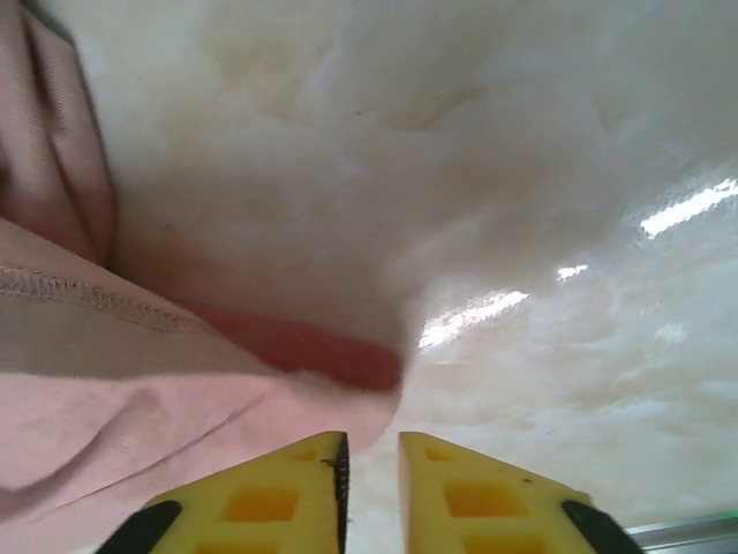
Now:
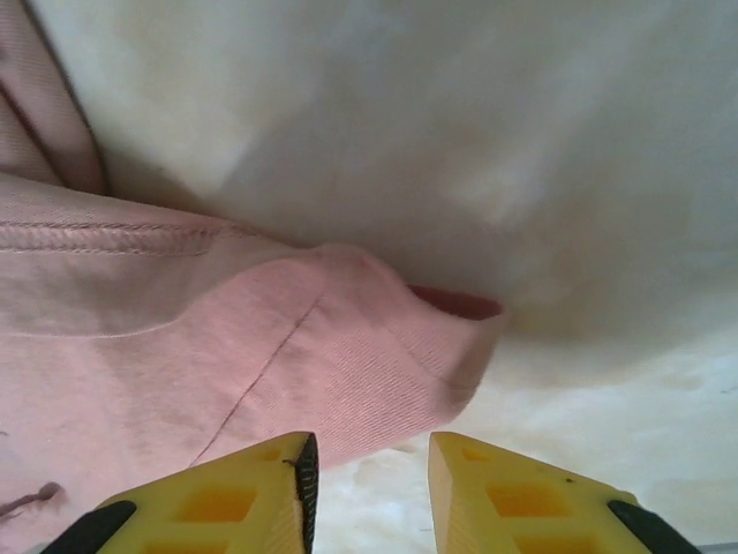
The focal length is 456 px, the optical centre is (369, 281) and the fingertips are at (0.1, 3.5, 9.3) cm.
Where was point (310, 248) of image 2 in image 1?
[278, 305]
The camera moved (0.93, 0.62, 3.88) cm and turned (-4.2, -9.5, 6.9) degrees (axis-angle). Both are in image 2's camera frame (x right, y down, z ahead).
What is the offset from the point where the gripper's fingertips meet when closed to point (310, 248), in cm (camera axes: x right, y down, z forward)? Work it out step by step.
Same point in image 1: (278, 305)
Lens distortion: small
Corrected for the turn = (278, 305) rotated by (4.2, 9.5, -6.9) degrees = (356, 277)
Disparity in x = 356 − 310 = 46 px
Pixels from centre = 356 − 369 = -13 px
Depth = (focal length × move right − pixels from centre × move ahead) ÷ disparity = (456 × 0.93 − (-13) × 3.88) ÷ 46 = (424.08 − (-50.44)) ÷ 46 = 474.52 ÷ 46 = 10.3 cm
Right of the camera = (x − centre x) × depth ÷ focal length = (310 − 369) × 10.3 ÷ 456 = -1.3 cm
Down from the camera = (y − centre y) × depth ÷ focal length = (248 − 281) × 10.3 ÷ 456 = -0.7 cm
From the fingertips = (right, down, depth) − fingertips = (-1.3, -0.7, 10.3) − (0.1, 3.5, 9.3) = (-1.4, -4.2, 1.0) cm
Between the fingers? no
